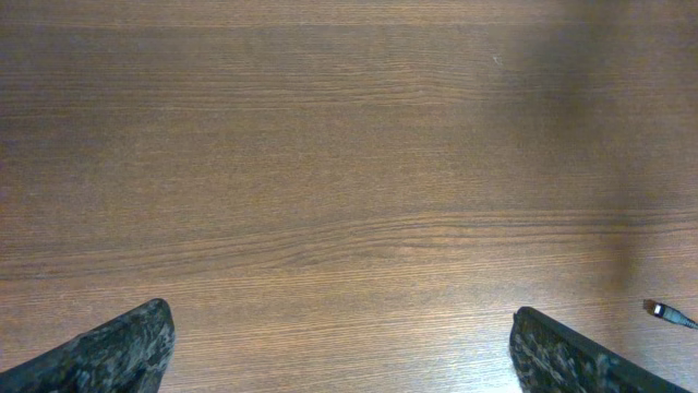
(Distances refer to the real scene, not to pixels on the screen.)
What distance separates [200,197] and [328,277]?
154 mm

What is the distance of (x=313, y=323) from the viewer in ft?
1.125

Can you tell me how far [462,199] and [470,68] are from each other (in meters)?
0.164

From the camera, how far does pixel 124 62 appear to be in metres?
0.384

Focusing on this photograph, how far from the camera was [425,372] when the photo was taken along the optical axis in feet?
1.126

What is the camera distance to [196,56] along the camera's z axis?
39.4 cm

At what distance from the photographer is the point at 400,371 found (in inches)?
13.43

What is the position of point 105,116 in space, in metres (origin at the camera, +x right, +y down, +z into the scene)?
(-0.257, -0.085, 0.368)

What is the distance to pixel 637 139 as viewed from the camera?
1.399 feet

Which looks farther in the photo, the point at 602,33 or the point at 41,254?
the point at 602,33

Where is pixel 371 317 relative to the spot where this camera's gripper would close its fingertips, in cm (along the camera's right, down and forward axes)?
(2.2, 8.5, 25.4)

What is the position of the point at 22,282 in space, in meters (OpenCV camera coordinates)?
(-0.304, 0.079, 0.326)

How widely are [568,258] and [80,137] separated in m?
0.533

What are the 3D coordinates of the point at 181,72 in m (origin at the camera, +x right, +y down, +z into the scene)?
(-0.185, -0.137, 0.388)

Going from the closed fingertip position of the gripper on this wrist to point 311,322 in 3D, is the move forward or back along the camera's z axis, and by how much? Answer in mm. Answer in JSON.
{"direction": "forward", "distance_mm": 248}

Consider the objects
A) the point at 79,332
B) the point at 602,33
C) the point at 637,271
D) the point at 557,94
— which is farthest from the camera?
the point at 602,33

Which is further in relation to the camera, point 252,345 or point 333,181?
point 333,181

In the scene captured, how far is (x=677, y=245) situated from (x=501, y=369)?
257 millimetres

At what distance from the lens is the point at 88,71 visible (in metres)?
0.377

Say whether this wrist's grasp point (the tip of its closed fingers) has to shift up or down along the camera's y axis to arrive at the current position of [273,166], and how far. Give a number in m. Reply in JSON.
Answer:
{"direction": "up", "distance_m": 0.066}

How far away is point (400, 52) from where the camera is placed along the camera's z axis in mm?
420

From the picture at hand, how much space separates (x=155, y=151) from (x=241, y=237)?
0.129 meters

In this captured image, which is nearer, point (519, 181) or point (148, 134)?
point (148, 134)

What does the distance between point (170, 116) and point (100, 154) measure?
0.078 meters

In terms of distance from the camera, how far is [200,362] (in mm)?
325

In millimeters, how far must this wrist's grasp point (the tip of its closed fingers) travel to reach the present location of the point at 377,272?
270

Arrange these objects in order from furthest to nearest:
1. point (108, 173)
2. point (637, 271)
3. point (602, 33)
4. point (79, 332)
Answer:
point (602, 33) > point (637, 271) > point (108, 173) > point (79, 332)
